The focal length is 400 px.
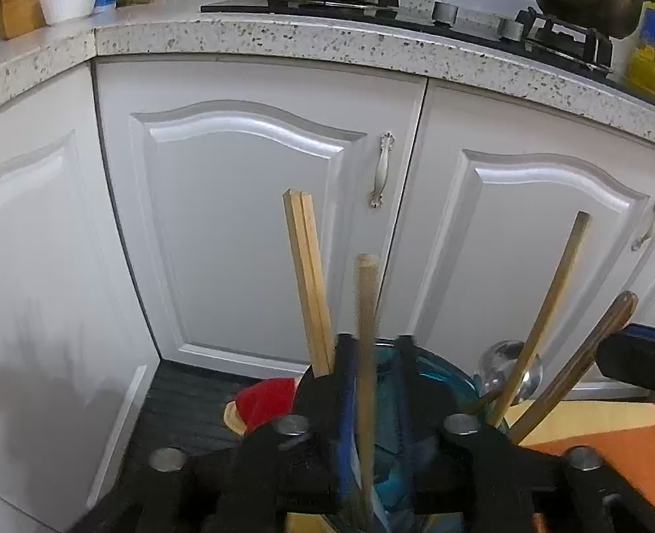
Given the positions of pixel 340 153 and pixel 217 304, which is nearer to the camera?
pixel 340 153

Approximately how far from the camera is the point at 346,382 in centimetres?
9.6

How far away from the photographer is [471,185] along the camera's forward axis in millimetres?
507

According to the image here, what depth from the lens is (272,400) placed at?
1.138 feet

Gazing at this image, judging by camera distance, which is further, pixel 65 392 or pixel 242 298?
pixel 242 298

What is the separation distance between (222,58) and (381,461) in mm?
451

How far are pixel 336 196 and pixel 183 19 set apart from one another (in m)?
0.311

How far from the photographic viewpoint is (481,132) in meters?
0.456

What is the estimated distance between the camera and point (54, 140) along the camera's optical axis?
40.9cm

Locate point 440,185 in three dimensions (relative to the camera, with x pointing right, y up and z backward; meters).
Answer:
(0.150, 0.107, -0.513)

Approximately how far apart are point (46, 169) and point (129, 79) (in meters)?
0.162

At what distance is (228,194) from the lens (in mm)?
561

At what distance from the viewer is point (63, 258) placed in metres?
0.479

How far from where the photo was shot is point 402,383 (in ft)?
0.308

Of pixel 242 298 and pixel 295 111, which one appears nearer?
pixel 295 111

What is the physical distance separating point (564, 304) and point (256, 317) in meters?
0.562

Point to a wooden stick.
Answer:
(367, 323)

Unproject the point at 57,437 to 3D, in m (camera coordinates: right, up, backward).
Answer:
(-0.410, -0.254, -0.462)
